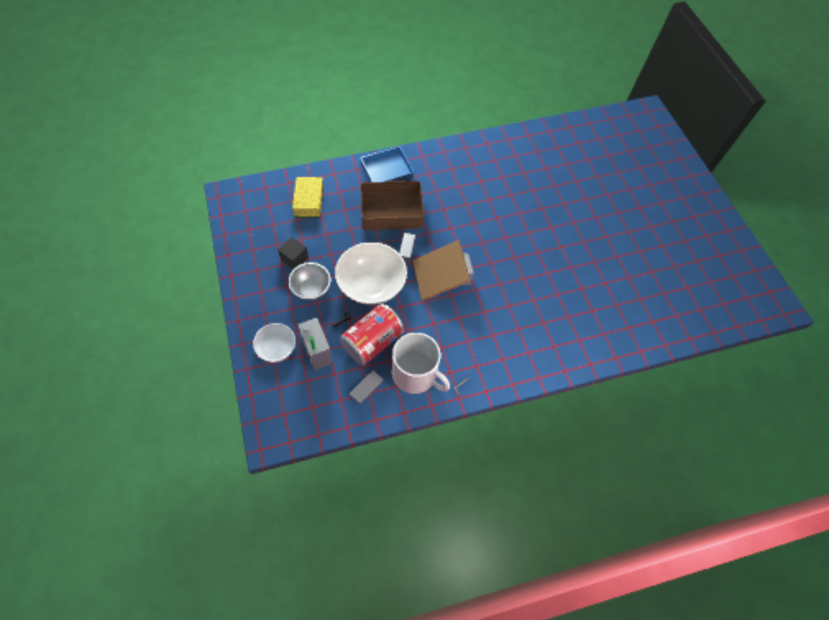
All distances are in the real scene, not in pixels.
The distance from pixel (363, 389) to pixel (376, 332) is 0.116 m.
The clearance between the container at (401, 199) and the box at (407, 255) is 0.037 m.
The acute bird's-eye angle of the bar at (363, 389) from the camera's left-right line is 48 deg.
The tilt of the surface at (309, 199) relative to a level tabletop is 1 deg.
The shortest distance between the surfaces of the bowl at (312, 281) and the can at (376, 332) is 0.101 m.
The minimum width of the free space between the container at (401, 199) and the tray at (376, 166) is 0.012 m.
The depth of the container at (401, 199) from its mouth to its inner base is 0.042 m.
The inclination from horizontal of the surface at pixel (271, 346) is 1 deg.
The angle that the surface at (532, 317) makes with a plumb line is 90 deg.
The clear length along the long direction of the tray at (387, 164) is 0.099 m.
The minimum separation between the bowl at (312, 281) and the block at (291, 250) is 0.013 m.
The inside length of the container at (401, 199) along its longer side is 0.135 m.
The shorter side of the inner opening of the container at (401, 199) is 0.099 m.
